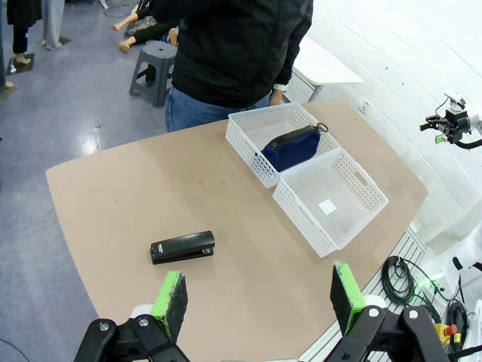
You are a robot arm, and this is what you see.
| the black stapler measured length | 0.116 m |
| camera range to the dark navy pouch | 0.714 m |
